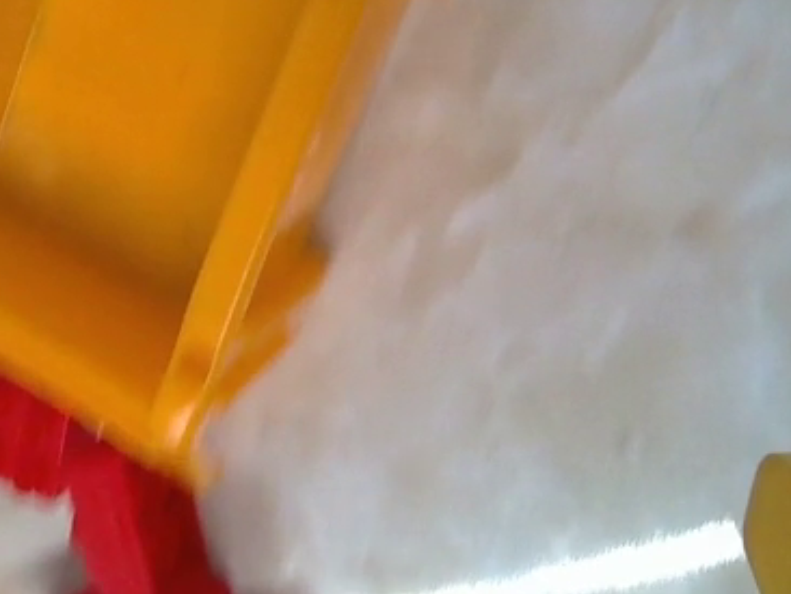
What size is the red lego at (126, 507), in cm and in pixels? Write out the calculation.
Actual span ≈ 4.4 cm
Edge pixels: (98, 445), (164, 591)
Apparent span = √((164 - 98)² + (591 - 445)²) = 160 px
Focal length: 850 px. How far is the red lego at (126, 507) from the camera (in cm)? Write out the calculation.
Depth = focal length · actual span / apparent span = 850 · 4.4 / 160 = 23.4 cm
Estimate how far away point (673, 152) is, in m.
0.202
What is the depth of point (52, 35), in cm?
24.6
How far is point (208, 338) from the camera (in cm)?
16.0
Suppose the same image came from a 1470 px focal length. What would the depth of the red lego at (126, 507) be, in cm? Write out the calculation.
Depth = focal length · actual span / apparent span = 1470 · 4.4 / 160 = 40.4 cm
